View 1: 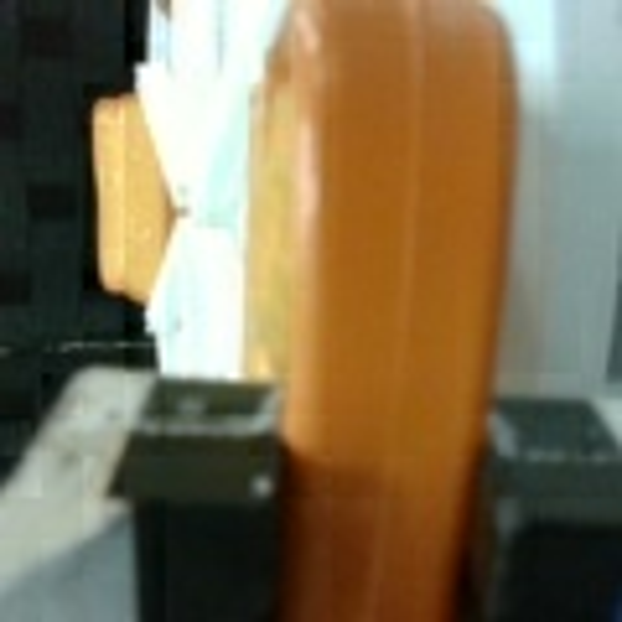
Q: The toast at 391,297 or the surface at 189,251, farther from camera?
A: The surface at 189,251.
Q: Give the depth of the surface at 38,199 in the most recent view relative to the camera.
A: About 601mm.
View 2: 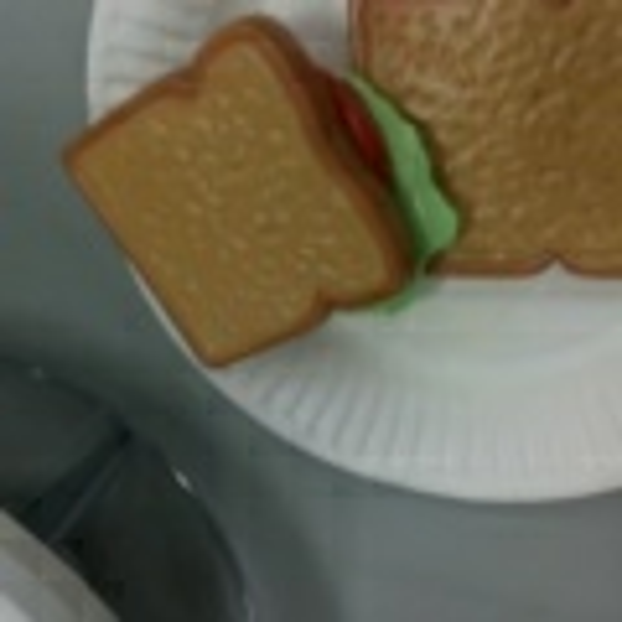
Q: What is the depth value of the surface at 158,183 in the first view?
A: About 293mm.
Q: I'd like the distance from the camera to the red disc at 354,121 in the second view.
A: About 210mm.
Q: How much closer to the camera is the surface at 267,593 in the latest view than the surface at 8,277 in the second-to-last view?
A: 294mm.
